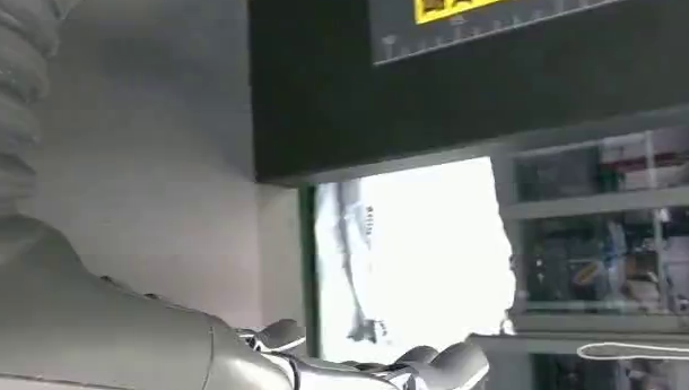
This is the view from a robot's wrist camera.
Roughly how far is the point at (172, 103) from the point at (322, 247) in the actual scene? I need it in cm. Around 16.3 cm.
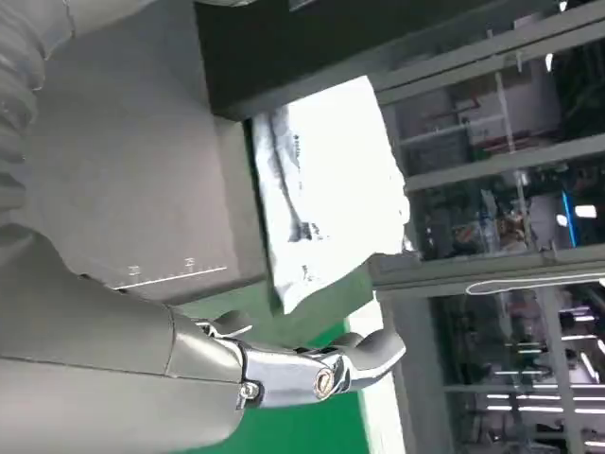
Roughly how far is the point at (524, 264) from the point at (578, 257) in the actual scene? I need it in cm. Around 22.9 cm.
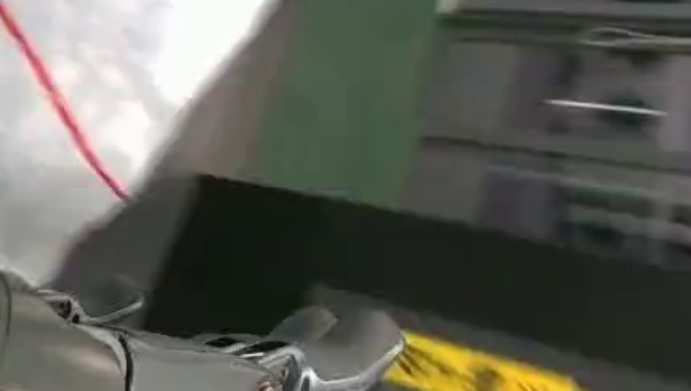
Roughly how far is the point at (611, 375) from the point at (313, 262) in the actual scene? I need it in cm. Around 13.0 cm.
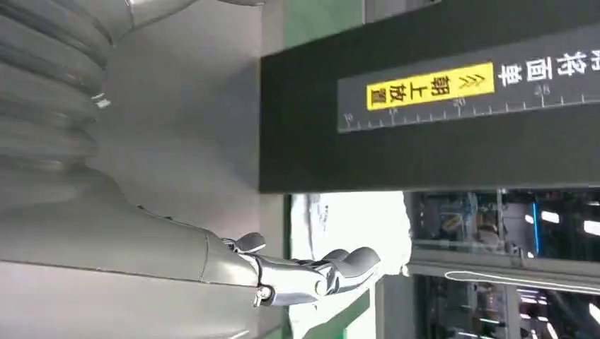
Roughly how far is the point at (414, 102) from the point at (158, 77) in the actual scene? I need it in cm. Around 18.9 cm.
